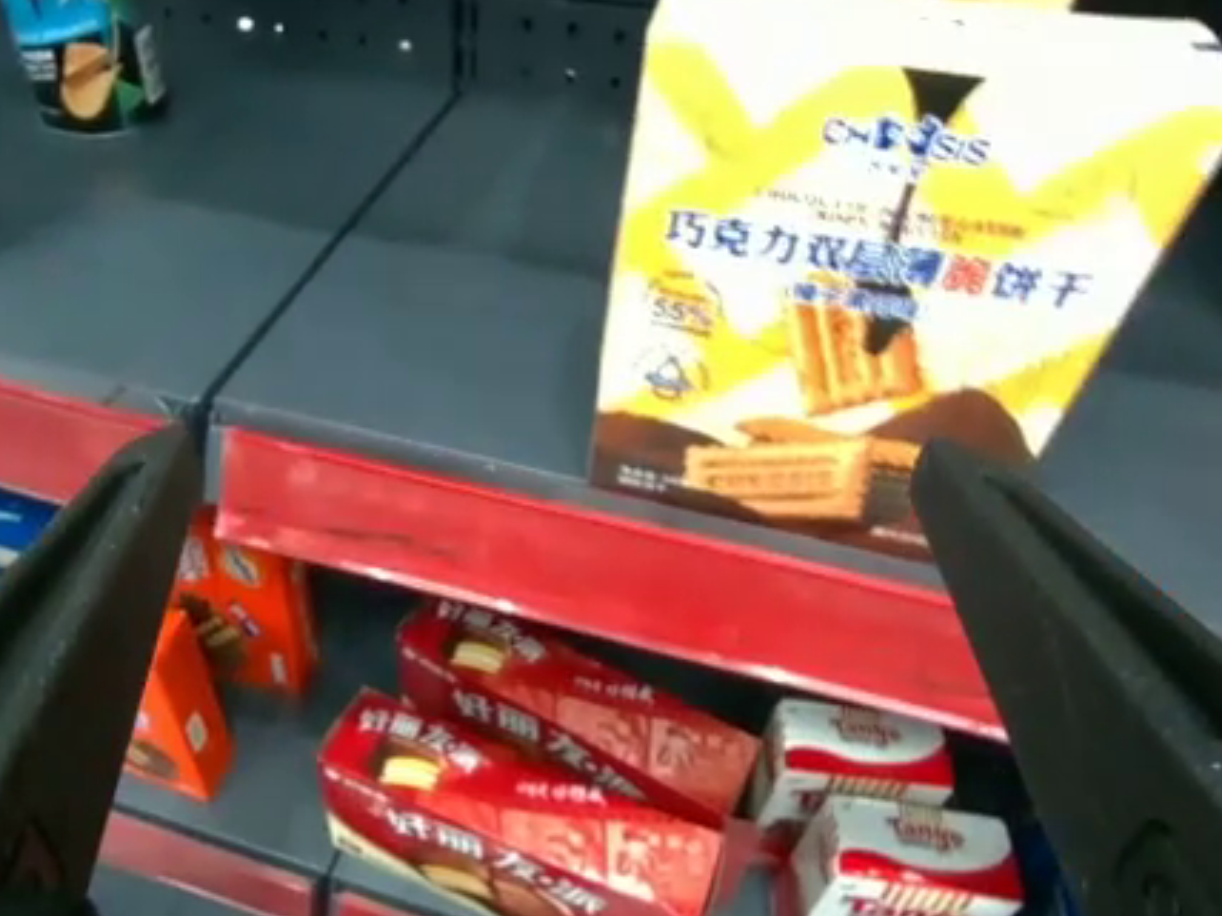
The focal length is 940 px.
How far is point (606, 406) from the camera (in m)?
0.255
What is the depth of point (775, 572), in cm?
26.6
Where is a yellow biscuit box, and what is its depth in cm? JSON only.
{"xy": [920, 164], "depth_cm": 19.0}
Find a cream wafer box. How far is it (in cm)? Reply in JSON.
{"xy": [895, 888], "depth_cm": 47.8}
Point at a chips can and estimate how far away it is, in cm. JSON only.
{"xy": [84, 35], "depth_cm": 41.7}
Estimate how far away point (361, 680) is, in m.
0.690
